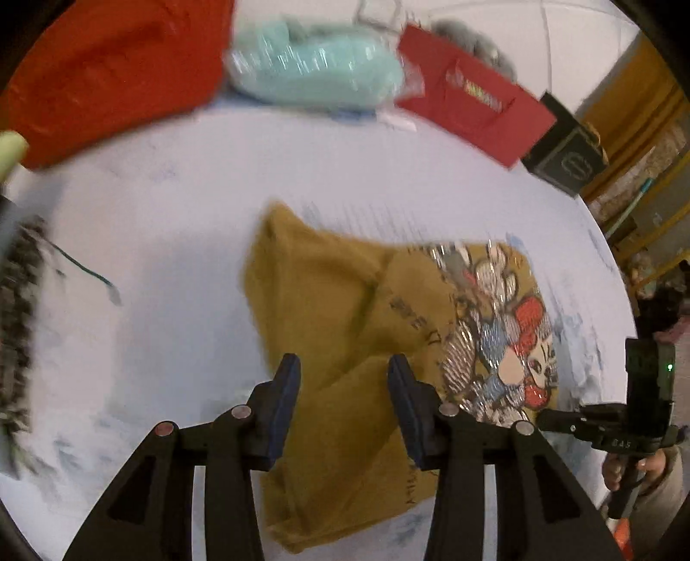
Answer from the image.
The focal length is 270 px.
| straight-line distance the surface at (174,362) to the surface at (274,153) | 20.5 cm |
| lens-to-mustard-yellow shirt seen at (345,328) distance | 16.6 cm |
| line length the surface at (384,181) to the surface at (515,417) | 25.7 cm |
